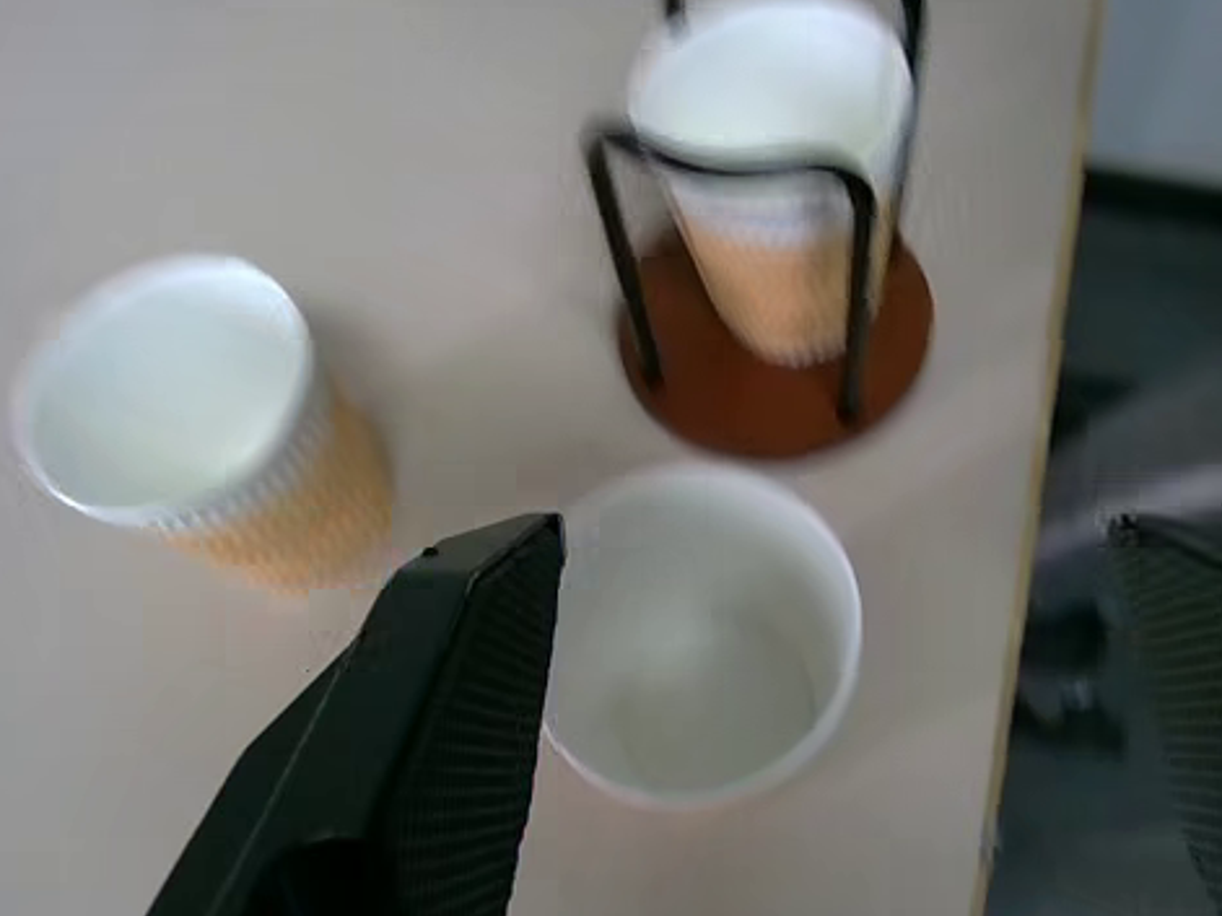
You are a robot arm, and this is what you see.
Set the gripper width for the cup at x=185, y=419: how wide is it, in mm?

100 mm

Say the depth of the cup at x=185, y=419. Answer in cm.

29.1 cm

